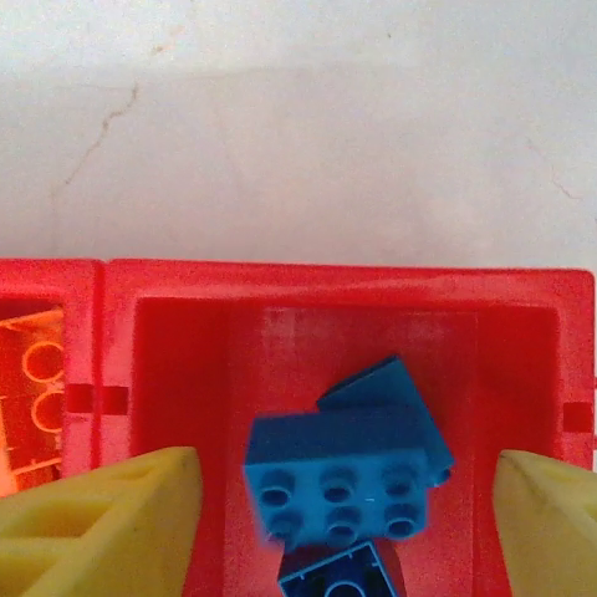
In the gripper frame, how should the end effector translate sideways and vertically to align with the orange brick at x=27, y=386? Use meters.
To center the orange brick at x=27, y=386 on the tool axis, the gripper moves 0.103 meters left and 0.023 meters down.

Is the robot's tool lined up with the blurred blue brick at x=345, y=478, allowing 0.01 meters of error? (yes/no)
no

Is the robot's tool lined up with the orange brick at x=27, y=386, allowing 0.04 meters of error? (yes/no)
no

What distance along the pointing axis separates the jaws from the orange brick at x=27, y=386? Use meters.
Close to 0.057 meters.

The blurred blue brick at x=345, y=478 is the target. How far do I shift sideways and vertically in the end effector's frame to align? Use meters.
Move the gripper 0.001 meters left and 0.025 meters down.

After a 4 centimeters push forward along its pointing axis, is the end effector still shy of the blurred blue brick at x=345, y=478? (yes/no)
no

